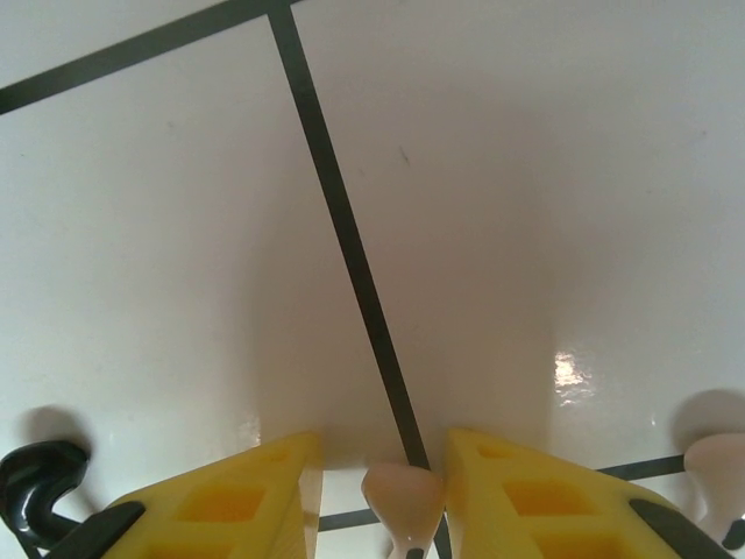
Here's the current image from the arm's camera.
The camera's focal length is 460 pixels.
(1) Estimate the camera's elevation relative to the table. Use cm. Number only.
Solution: 8.1
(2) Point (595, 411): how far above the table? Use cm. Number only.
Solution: 0.0
